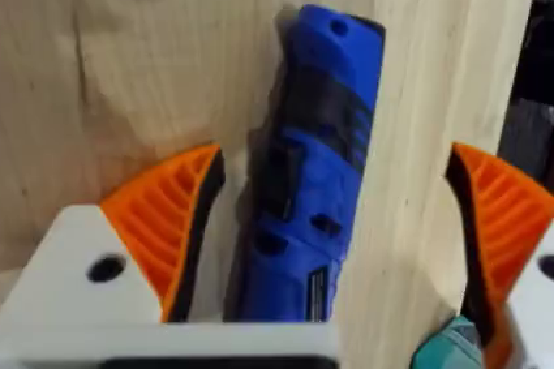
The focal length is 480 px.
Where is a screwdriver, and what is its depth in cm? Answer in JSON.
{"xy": [314, 163], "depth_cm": 19.1}
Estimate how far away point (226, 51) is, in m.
0.189
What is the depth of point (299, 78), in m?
0.196
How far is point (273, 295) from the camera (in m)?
0.195
